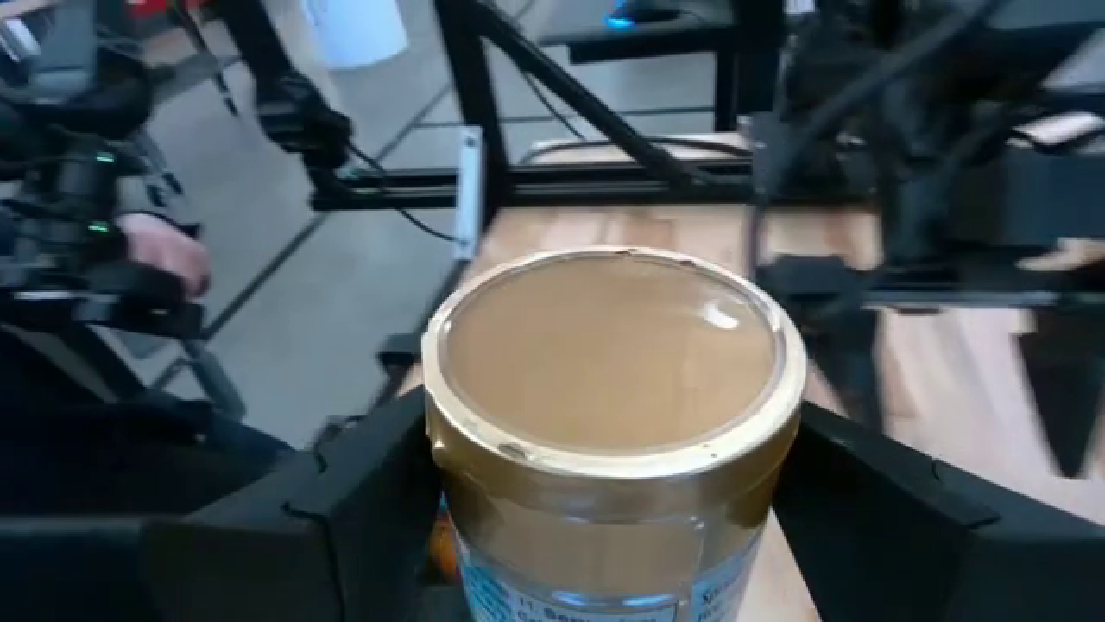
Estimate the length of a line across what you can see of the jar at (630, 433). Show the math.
Actual size ≈ 5.2 cm
Opposite edges: (427, 433), (796, 433)
Apparent size = 796 − 427 = 369 px
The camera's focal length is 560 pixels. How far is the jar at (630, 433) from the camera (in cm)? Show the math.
Depth = focal length × actual size / apparent size = 560 × 5.2 / 369 = 7.9 cm
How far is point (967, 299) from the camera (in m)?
0.26
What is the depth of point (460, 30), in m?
0.57
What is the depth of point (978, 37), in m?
0.20
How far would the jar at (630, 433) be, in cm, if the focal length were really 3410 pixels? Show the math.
Depth = focal length × actual size / apparent size = 3410 × 5.2 / 369 = 48.1 cm
